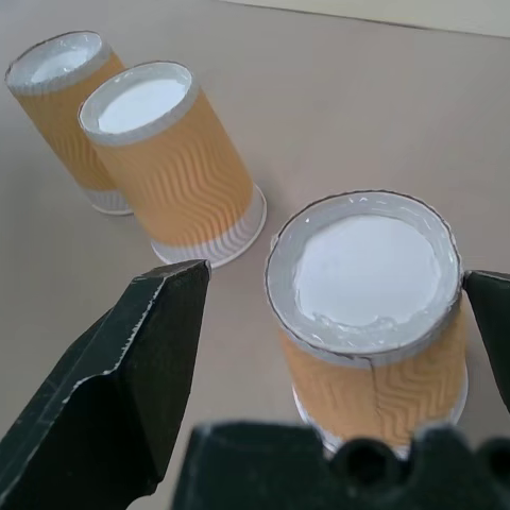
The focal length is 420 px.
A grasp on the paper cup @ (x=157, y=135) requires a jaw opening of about 5.7 cm.
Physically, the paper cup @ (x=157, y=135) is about 10.5 cm in length.
